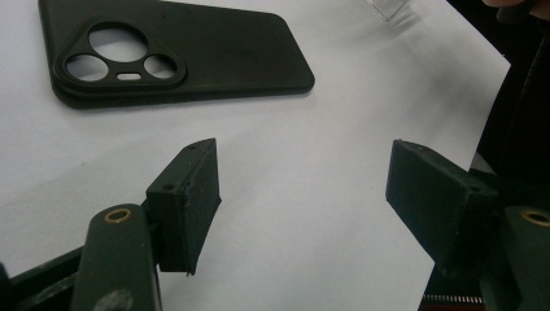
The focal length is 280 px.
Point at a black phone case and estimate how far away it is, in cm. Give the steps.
Location: (231, 49)
Edge pixels: (48, 54), (301, 54)
Size in the image = 301 - 48 = 253 px
Real size ≈ 16.1 cm
Depth = focal length · real size / size in the image = 280 · 16.1 / 253 = 17.8 cm
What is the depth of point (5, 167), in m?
0.119
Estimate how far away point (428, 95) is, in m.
0.306
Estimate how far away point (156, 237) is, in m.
0.069
